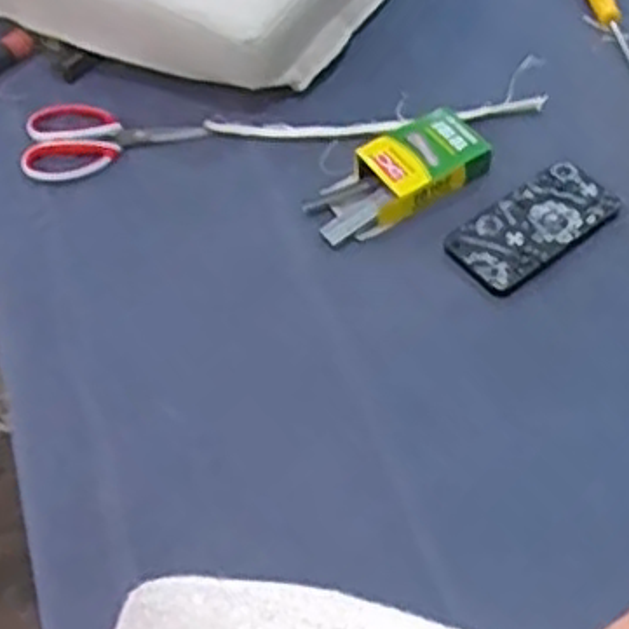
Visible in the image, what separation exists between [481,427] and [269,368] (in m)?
0.179

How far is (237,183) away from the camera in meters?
0.979

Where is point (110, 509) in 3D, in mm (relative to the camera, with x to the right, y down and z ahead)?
(-153, 146, 765)

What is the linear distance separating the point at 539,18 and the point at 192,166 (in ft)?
1.421

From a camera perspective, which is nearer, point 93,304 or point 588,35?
point 93,304

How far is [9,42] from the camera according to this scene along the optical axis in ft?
3.396

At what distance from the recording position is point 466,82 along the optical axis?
105.2 cm

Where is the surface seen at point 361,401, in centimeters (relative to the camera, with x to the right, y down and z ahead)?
(3.8, 7.0, 81.6)

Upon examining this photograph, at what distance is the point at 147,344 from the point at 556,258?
1.230ft

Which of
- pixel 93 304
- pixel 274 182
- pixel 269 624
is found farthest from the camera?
pixel 274 182

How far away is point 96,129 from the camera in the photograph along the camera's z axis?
1008 mm

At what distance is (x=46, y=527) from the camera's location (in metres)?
0.758

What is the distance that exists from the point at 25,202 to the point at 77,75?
170 millimetres

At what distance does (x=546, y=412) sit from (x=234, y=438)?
25.1cm

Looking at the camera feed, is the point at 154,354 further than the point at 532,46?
No

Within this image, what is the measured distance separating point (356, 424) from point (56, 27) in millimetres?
539

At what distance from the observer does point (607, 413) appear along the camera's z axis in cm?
81.0

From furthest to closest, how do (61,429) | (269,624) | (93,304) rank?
(93,304), (61,429), (269,624)

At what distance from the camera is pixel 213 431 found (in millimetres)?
802

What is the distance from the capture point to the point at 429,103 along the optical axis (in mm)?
1031

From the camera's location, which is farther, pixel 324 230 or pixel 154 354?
pixel 324 230

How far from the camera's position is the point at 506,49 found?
1.074 metres

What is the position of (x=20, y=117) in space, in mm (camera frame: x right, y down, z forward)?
(-303, -202, 1016)
